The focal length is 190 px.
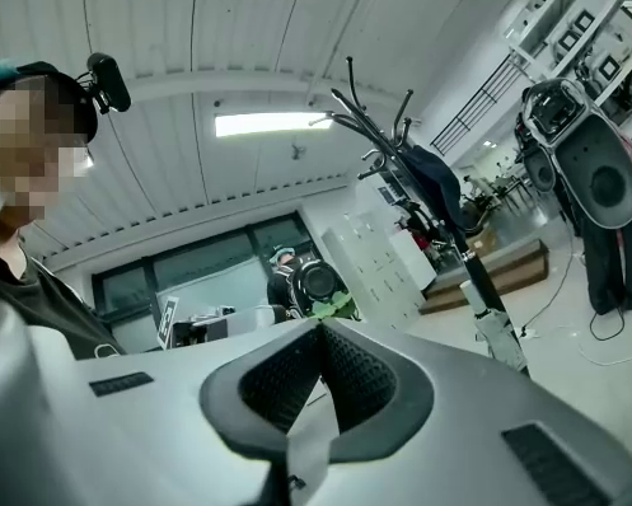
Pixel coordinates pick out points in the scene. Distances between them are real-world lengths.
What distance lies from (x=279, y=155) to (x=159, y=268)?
2.48 m

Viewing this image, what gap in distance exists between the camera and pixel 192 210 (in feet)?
8.19

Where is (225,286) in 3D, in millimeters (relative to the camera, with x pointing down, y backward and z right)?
(532, -2788, -1359)

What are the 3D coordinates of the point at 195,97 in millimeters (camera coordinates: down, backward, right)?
(-1256, -1135, -1036)

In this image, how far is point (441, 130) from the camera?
4.86 m

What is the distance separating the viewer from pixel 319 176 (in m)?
3.36

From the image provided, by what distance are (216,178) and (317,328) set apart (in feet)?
8.66

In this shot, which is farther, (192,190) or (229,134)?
(192,190)

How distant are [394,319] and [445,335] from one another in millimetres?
750

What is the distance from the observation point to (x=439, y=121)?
4748 millimetres

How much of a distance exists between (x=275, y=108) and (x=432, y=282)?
3.44 m

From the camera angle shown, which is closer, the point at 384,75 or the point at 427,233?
the point at 384,75

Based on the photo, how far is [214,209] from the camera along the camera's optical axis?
2627 mm

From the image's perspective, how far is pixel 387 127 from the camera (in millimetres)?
2580

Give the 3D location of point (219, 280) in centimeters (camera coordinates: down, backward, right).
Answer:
(44.1, -278.5, -146.3)

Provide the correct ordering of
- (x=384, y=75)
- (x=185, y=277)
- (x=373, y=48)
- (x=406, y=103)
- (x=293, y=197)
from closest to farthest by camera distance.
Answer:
(x=406, y=103) < (x=373, y=48) < (x=384, y=75) < (x=185, y=277) < (x=293, y=197)

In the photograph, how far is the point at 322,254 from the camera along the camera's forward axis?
329.9cm

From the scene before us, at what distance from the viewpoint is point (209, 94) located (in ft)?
3.87

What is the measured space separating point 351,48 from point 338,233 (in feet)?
7.51

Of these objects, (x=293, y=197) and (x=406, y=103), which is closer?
(x=406, y=103)

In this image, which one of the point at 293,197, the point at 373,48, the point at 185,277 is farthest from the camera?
the point at 293,197

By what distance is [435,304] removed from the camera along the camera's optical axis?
2.53m

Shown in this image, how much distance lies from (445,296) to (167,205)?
13.356 feet
